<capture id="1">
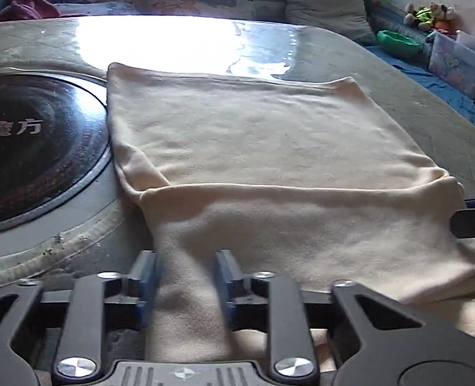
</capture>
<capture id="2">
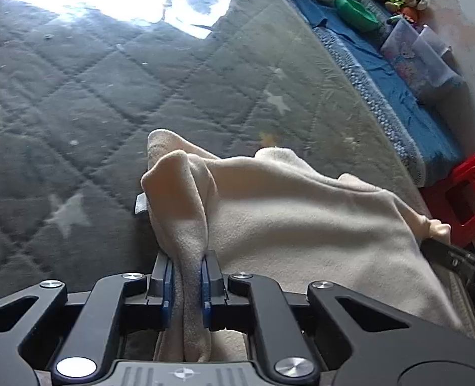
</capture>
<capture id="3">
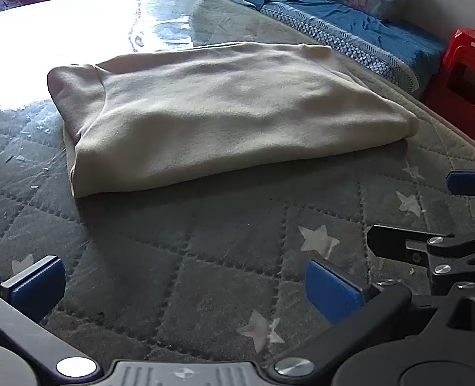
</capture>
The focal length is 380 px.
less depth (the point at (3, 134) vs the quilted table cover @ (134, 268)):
The quilted table cover @ (134, 268).
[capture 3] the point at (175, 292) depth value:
178 millimeters.
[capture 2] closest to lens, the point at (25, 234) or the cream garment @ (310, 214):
The point at (25, 234).
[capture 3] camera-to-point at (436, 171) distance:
285 millimeters.
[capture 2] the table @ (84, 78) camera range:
218 millimeters.
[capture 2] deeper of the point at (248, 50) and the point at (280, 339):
The point at (248, 50).
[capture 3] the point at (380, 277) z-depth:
201 millimeters.
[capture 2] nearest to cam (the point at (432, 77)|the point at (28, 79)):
The point at (28, 79).
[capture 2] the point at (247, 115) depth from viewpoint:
289 millimeters.
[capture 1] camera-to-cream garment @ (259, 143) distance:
287 millimeters.
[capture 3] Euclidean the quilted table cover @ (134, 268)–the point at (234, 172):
97 millimeters.
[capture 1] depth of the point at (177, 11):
1654 millimeters.
